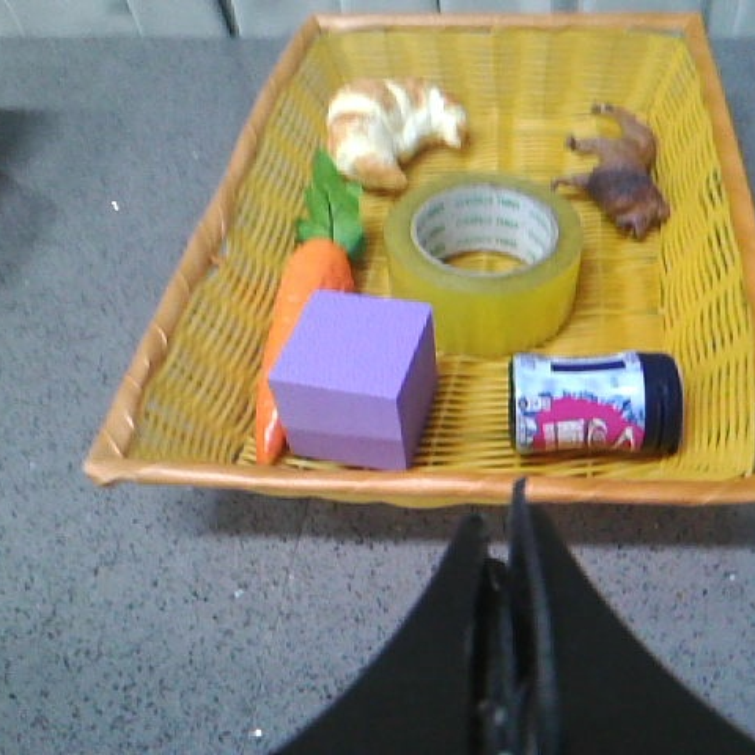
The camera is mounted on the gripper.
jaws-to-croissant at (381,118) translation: left by 78 millimetres, up by 40 millimetres, forward by 432 millimetres
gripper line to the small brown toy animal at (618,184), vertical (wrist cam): up by 4 millimetres
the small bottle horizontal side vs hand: right
